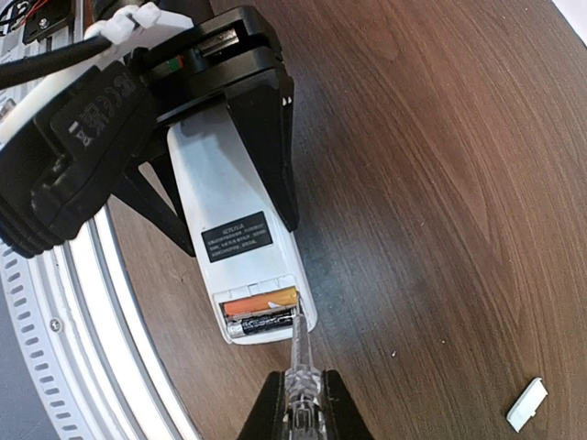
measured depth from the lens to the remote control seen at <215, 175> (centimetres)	15.2
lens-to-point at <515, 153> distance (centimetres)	24.4
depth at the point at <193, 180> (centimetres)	15.5
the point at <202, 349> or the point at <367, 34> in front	point at <202, 349>
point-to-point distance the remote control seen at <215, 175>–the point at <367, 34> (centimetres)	20.8
